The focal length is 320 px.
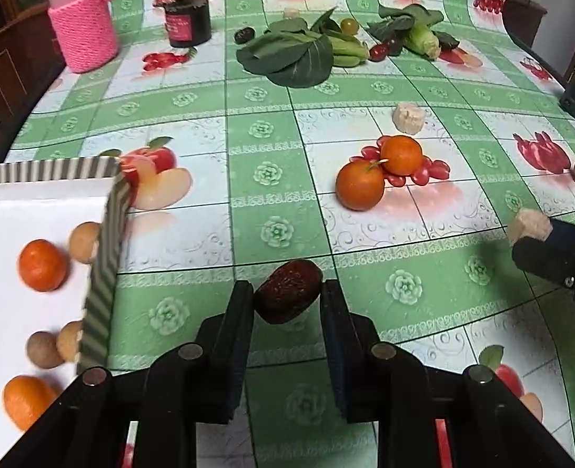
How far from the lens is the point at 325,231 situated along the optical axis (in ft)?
0.668

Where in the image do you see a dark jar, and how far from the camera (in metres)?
[187, 17], 0.309 metres

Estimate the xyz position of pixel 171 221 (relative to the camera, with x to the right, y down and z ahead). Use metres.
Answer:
(-0.076, -0.007, 0.204)

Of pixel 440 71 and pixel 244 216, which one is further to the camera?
pixel 440 71

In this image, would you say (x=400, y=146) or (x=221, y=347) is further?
(x=400, y=146)

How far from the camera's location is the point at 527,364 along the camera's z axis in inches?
5.86

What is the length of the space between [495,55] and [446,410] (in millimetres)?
551

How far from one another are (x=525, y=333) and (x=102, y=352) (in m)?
0.251

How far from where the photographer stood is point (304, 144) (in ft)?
0.805

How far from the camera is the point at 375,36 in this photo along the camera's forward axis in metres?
0.366

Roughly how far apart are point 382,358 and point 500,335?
0.138m

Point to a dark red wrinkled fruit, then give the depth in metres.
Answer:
(286, 291), 0.117 metres

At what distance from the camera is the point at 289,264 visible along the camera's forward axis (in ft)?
0.411

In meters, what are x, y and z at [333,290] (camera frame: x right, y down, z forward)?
(0.016, 0.020, 0.114)

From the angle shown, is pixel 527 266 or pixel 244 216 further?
pixel 244 216

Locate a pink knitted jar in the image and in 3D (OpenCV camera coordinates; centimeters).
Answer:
(80,18), at (-24.5, -24.5, 25.9)

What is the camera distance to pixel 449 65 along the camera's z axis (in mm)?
343

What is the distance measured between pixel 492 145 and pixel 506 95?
137 mm

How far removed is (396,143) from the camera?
0.215 m

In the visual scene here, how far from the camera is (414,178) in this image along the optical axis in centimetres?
22.9
